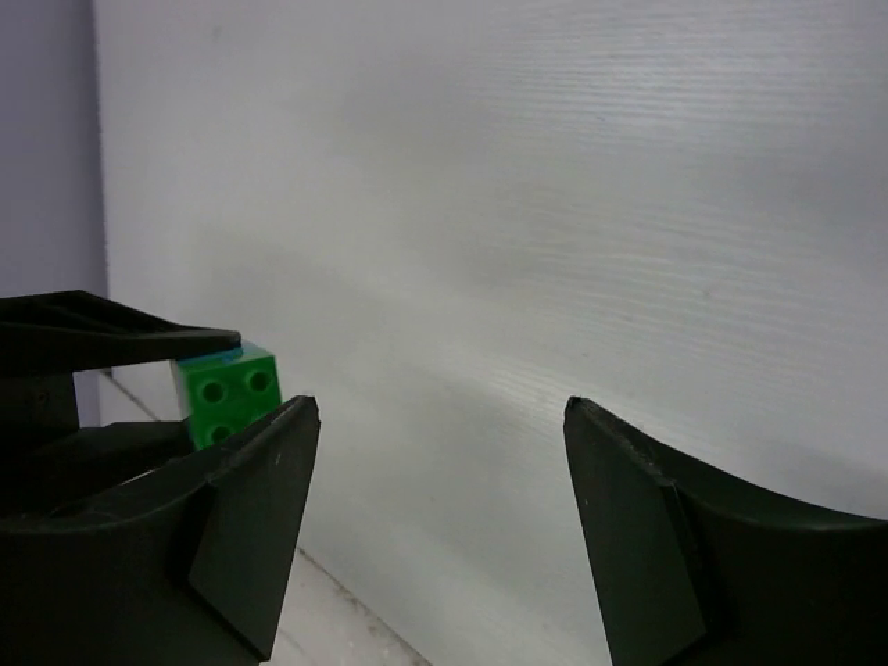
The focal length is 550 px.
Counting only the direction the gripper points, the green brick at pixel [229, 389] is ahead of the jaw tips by 0.027 m.
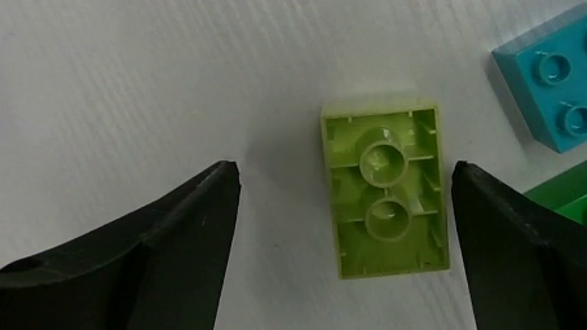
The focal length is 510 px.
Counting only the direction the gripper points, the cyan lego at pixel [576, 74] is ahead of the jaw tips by 0.012 m.
